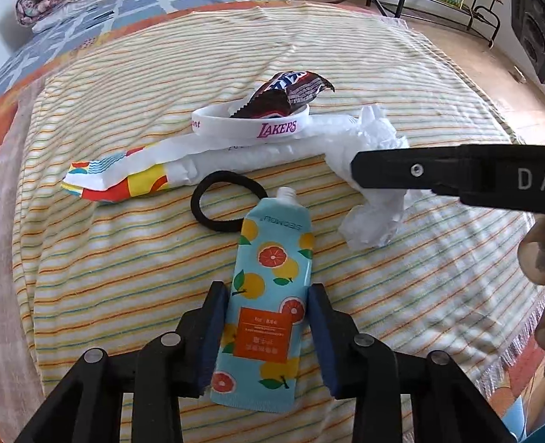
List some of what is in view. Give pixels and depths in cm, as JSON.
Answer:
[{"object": "tube", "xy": [264, 295], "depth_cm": 11.1}]

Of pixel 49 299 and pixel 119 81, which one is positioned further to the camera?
pixel 119 81

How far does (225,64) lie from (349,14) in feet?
0.904

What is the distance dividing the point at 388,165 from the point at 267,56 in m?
0.188

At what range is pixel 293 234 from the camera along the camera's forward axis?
124mm

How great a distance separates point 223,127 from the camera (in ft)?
0.434

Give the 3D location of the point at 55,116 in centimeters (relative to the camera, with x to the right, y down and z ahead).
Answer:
(-20.6, -10.2, 17.1)

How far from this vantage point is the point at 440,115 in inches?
8.04

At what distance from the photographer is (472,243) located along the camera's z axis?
0.463ft

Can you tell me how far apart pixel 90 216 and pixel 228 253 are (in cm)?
8.9

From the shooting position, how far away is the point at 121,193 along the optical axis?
0.126m

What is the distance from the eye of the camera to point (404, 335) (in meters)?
0.113

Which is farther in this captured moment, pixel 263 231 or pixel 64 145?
pixel 64 145

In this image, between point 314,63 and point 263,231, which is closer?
point 263,231

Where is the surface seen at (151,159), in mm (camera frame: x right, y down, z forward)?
(-66, -34, 131)

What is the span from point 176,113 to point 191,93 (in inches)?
1.02

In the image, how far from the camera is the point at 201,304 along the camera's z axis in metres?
0.117

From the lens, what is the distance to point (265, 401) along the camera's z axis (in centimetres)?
9.5
